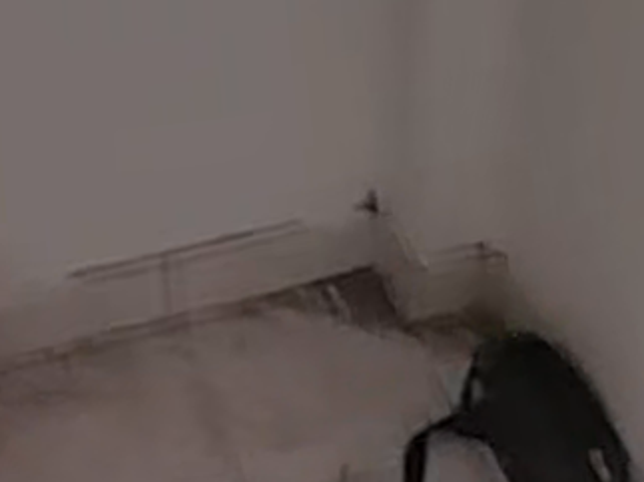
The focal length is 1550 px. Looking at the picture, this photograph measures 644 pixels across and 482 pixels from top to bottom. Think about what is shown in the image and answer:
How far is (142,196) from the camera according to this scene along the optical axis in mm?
1844

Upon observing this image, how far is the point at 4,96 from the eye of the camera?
69.44 inches

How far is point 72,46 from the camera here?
1.725 meters

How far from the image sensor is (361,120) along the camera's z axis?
5.877ft

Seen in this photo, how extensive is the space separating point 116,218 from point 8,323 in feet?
0.592

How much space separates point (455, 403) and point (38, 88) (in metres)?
0.594

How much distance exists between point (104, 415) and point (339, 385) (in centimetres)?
27.0

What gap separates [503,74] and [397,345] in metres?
0.340

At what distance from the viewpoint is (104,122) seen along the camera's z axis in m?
1.798

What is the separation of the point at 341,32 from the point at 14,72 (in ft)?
1.236

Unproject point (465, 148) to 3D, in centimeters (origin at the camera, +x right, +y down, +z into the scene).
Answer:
(16.5, -10.7, 178.5)

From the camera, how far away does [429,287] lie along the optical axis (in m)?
1.816

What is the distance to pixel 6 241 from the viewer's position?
6.066 feet

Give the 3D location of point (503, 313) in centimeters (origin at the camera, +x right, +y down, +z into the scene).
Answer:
(21.1, 8.4, 181.8)

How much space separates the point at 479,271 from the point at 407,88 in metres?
0.228

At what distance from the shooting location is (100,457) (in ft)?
5.657

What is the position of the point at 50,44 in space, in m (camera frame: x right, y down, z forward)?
(-0.305, -0.221, 1.722)

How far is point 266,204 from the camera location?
1.856 metres
